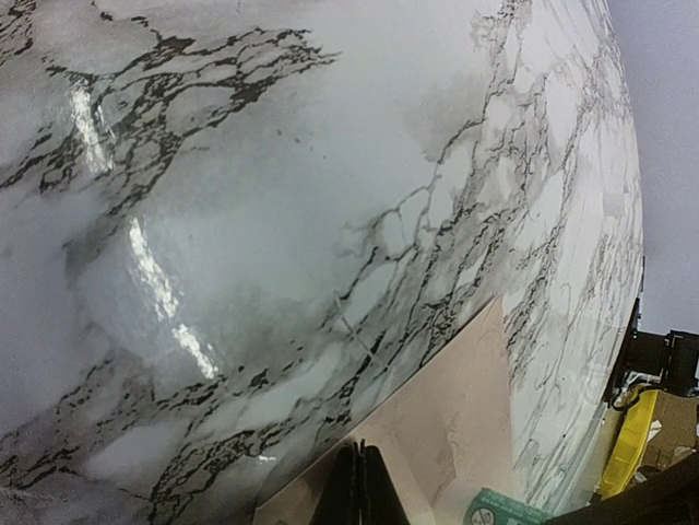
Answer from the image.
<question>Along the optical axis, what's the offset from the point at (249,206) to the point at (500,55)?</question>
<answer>Depth difference is 6 cm.</answer>
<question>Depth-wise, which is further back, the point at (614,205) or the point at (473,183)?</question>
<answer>Probably the point at (614,205).</answer>
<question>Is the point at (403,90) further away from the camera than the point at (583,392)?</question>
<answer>No.</answer>
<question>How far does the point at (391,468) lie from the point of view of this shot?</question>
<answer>It's about 11 cm away.</answer>
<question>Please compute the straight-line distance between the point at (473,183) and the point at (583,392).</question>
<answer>They're about 27 cm apart.</answer>
